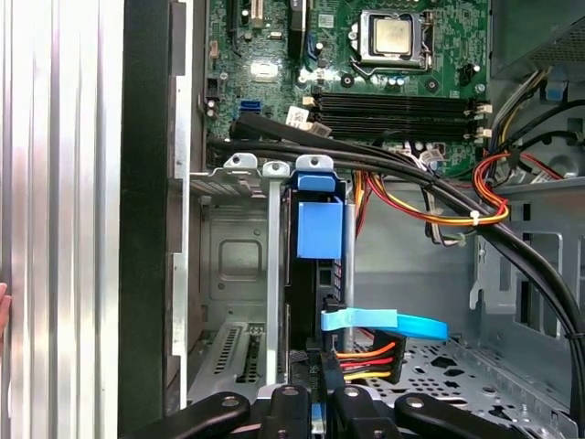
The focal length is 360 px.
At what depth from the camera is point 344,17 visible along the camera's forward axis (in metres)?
0.310

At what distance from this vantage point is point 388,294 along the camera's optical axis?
330 mm

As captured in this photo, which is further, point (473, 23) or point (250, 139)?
point (473, 23)

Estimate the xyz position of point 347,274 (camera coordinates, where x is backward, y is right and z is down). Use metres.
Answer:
(-0.179, 0.027, 0.025)

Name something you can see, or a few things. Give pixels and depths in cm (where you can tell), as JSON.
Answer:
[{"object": "red-yellow-black power plug", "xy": [370, 359], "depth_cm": 17.2}, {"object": "blue data cable", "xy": [384, 322]}]

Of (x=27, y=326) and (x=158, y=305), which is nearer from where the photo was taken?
(x=158, y=305)

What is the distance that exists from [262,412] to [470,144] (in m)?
0.297

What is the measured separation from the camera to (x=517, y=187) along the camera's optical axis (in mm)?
268

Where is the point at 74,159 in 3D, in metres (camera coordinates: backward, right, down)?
(-0.315, -0.192, -0.057)

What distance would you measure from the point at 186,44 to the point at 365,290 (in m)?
0.248

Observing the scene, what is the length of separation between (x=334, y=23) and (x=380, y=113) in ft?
0.293

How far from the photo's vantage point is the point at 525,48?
283mm

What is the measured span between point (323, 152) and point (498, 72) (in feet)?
0.662

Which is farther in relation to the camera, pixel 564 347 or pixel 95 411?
pixel 95 411

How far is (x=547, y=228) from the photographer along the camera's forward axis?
0.246 metres

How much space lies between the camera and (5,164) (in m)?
0.311

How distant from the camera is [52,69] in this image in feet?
1.029

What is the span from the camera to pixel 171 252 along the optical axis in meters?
0.153
